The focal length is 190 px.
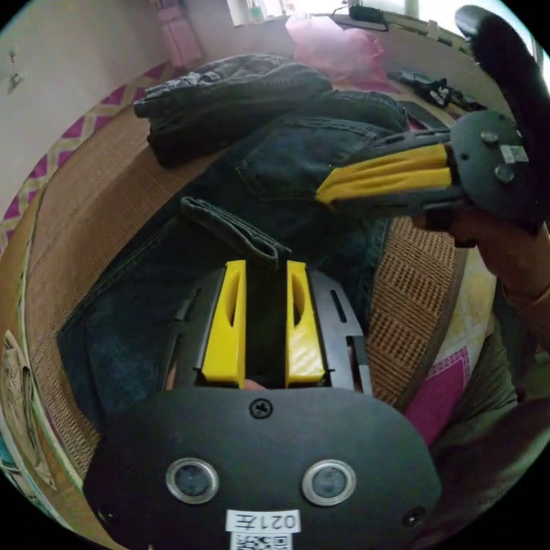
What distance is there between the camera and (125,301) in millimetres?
199

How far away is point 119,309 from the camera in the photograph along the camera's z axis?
19.7cm

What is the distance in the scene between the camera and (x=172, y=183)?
30.1cm

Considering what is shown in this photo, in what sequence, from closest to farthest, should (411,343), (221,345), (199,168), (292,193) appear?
1. (221,345)
2. (411,343)
3. (292,193)
4. (199,168)

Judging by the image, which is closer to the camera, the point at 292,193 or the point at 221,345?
the point at 221,345

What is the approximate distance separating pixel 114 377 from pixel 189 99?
1.387ft

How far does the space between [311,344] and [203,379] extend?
0.043 m

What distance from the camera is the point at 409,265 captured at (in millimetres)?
190

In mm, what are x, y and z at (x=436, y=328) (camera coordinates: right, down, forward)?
(171, 59, 161)

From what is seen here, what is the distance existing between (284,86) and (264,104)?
0.055 metres

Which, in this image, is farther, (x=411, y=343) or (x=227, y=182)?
(x=227, y=182)

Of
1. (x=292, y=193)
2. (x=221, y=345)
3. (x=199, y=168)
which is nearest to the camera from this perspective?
(x=221, y=345)

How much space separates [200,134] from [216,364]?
36.8cm

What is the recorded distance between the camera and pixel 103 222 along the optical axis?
0.299 m

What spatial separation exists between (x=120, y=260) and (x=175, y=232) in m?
0.096

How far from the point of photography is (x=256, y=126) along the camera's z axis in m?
0.280

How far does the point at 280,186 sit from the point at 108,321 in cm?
27.6

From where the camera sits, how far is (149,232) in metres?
0.224

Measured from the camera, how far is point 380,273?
0.189m

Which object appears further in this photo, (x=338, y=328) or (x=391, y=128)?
(x=391, y=128)

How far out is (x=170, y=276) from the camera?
0.670ft

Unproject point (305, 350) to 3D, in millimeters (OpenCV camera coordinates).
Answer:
(12, 29, 73)

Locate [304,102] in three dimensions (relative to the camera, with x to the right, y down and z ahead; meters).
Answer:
(0.058, -0.311, 0.264)
